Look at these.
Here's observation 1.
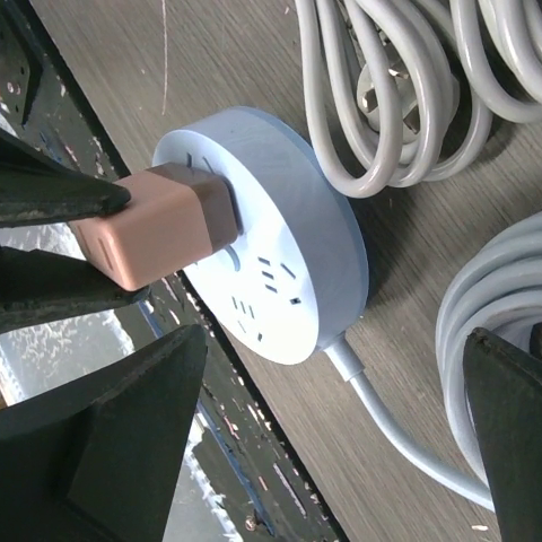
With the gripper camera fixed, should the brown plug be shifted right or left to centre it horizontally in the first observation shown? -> right
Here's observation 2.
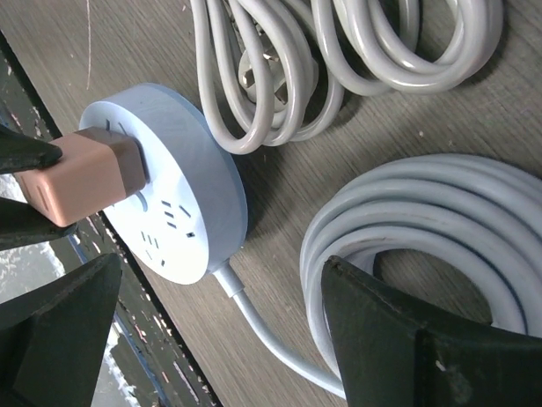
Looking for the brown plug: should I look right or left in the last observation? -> left
